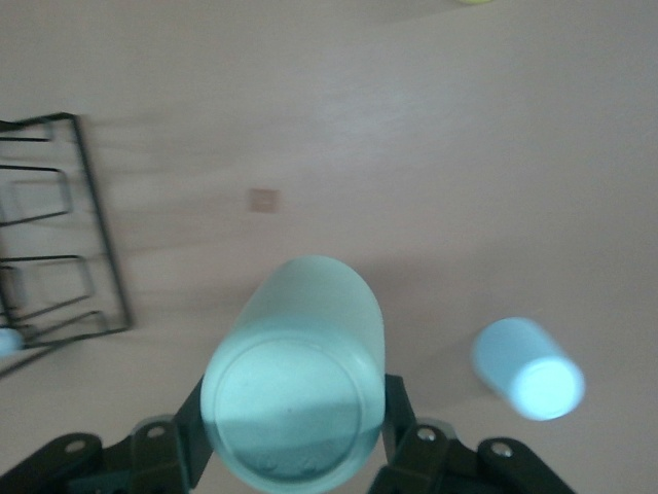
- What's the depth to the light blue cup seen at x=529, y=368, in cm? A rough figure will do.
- ~32 cm
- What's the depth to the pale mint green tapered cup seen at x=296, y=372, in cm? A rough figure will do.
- ~11 cm
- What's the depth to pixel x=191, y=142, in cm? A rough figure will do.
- ~40 cm
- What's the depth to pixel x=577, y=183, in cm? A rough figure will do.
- ~39 cm
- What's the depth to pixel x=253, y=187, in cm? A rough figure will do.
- ~40 cm
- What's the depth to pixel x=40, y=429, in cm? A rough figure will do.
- ~45 cm
